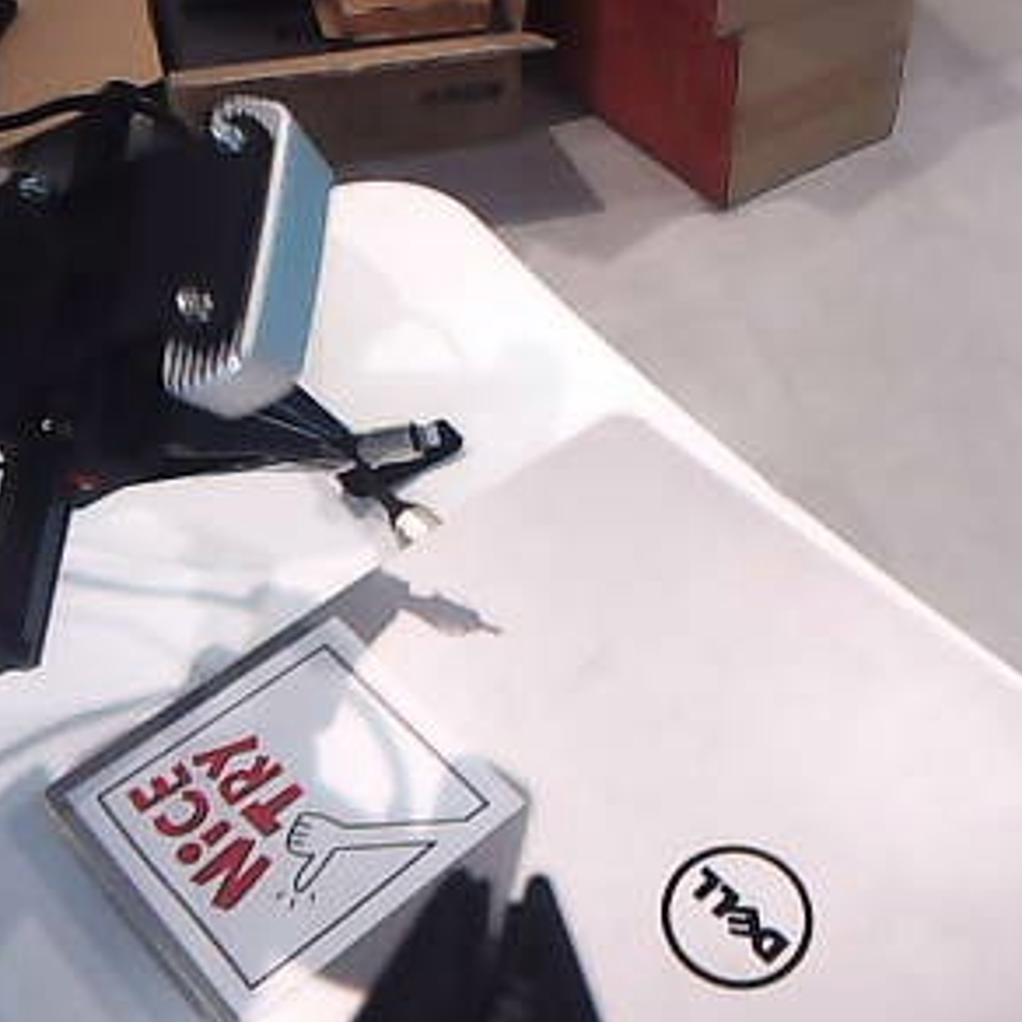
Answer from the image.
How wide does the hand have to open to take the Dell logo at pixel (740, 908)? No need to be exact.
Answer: 4 cm
